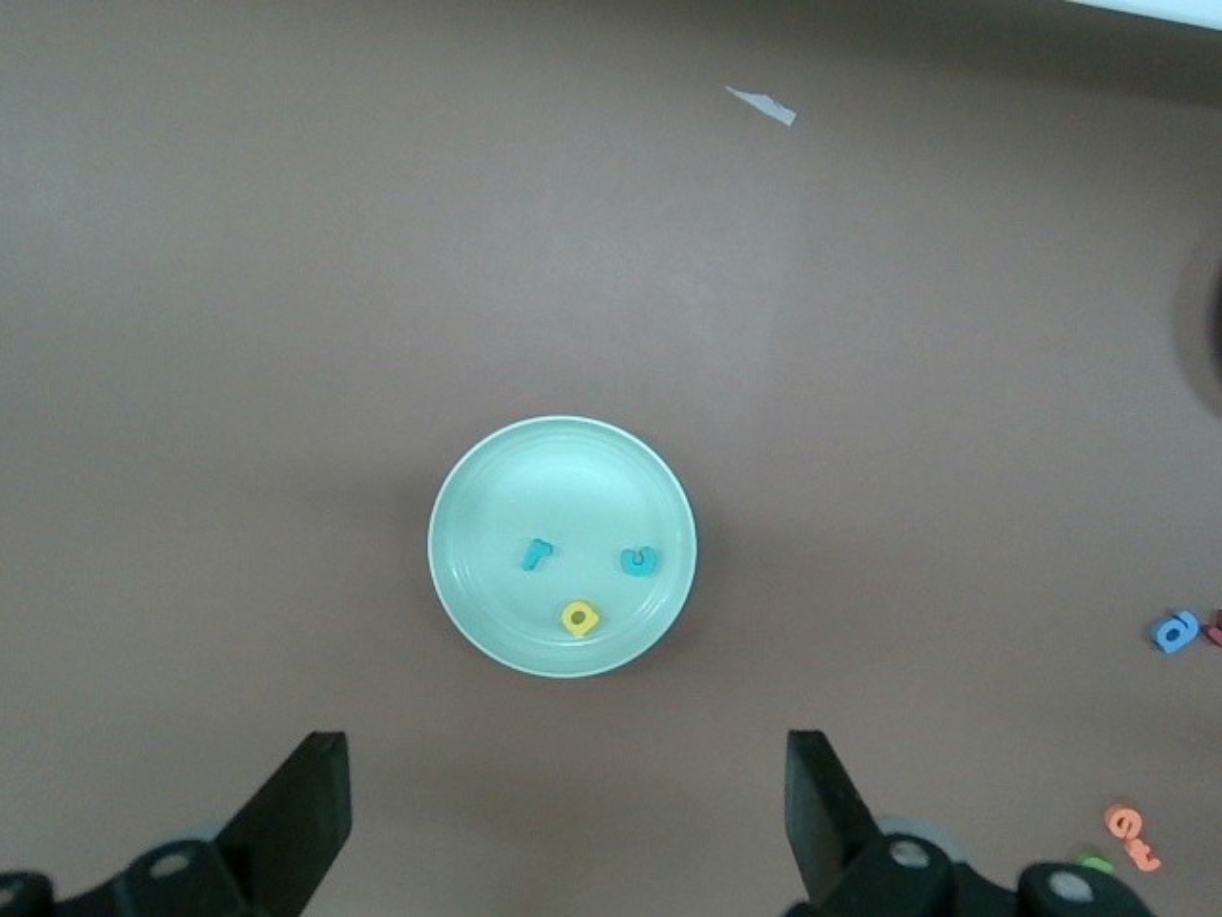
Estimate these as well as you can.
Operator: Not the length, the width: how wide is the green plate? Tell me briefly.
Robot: roughly 19.7 centimetres
